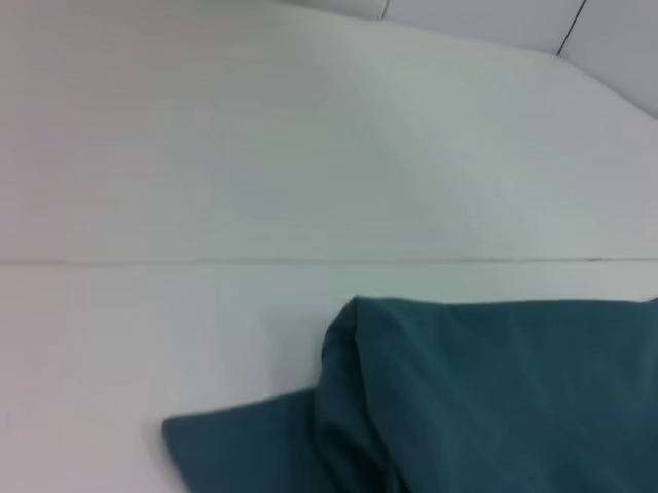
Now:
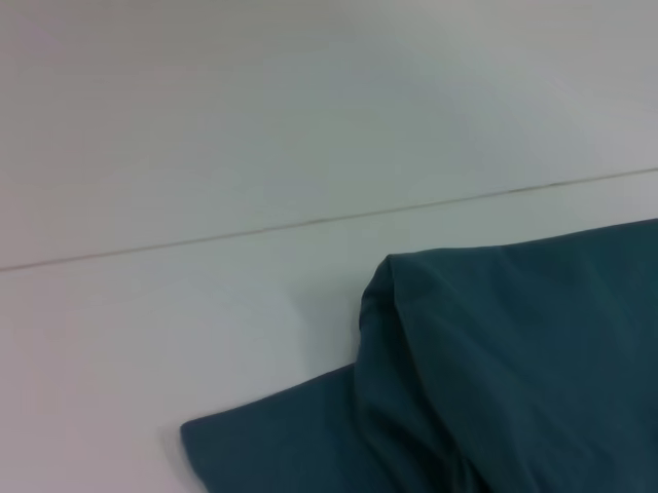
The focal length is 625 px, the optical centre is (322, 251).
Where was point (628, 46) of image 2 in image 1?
[566, 147]
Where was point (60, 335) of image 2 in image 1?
[57, 330]
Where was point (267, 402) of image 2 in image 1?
[238, 410]
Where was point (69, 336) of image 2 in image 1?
[65, 332]
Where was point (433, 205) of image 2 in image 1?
[391, 261]
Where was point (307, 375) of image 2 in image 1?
[274, 392]
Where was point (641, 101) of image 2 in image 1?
[572, 197]
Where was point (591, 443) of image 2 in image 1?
[505, 475]
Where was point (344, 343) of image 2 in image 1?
[307, 369]
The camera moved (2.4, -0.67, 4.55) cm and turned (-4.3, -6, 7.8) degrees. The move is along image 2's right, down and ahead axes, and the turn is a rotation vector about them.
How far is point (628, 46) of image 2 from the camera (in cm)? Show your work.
Same point in image 1: (566, 147)
Lens distortion: small
With the camera's turn undone = (566, 147) rotated by (4.3, 6, -7.8) degrees = (629, 53)
Parallax in y = 53 - 46 = 7 px, too small to triangulate
Depth ≈ 65.5 cm
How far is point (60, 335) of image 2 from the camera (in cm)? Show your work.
Same point in image 1: (57, 330)
Lens distortion: small
With the camera's turn undone = (57, 330) rotated by (4.3, 6, -7.8) degrees = (142, 310)
Parallax in x = 142 - 60 = 82 px
Pixels from centre = 142 - 322 = -180 px
Depth = (focal length * move right - pixels from centre * move ahead) / parallax = (625 * 2.4 - (-180) * 4.55) / 82 = (1500 - (-819)) / 82 = 2319 / 82 = 28.3 cm
